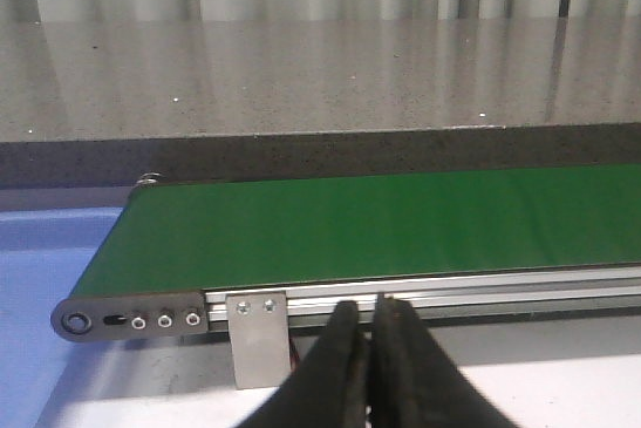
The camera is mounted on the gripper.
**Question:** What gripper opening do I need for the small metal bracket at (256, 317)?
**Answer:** 3.4cm

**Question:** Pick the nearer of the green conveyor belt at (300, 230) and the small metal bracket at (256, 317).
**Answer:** the small metal bracket

